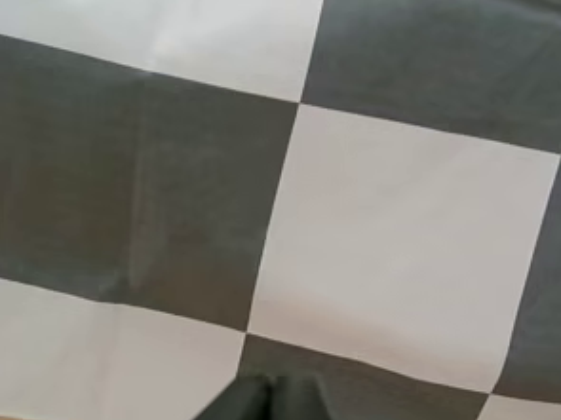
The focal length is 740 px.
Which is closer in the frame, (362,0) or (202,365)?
(362,0)

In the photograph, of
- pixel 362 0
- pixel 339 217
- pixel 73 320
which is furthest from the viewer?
pixel 73 320

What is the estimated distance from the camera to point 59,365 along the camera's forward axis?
1.519 feet

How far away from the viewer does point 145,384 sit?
466 millimetres

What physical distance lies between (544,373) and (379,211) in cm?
15.3

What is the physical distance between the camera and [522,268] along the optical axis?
0.427 metres

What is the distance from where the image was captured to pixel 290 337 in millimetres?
449

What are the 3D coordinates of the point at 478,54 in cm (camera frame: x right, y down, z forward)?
(10.6, -8.4, 38.6)

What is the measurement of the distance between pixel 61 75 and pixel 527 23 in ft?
0.800

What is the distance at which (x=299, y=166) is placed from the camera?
39.9 cm

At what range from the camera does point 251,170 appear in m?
0.400

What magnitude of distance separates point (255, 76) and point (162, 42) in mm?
49

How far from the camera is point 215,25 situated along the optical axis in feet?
1.222

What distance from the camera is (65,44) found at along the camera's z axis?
37.8 cm

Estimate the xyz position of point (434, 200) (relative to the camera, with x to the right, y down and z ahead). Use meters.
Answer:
(0.088, -0.005, 0.412)

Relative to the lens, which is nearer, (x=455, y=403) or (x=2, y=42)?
(x=2, y=42)

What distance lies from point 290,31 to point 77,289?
20.0cm

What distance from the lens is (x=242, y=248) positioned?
422mm

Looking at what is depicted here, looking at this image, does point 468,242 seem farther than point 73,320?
No

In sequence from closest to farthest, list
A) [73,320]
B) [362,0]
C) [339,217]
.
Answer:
[362,0] < [339,217] < [73,320]

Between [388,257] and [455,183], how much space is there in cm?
5.7

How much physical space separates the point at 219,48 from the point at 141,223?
0.363 ft

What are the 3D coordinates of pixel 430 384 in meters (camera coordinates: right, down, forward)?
(0.094, 0.109, 0.453)
